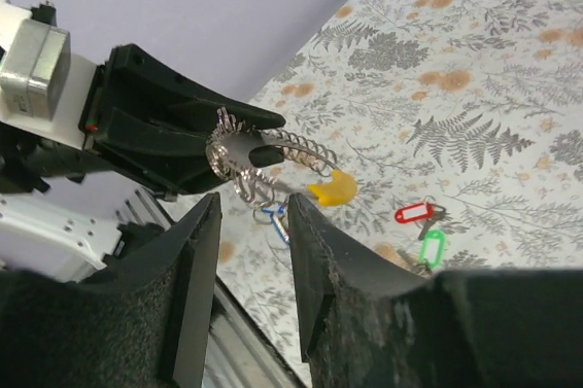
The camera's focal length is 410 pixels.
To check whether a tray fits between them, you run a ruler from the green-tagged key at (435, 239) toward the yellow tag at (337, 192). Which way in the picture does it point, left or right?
Left
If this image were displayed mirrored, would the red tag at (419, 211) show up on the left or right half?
Left
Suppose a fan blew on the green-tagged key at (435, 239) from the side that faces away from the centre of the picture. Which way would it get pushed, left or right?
Left
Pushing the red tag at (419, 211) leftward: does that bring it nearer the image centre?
Yes
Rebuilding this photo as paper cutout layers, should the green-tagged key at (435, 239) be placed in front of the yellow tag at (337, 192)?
No
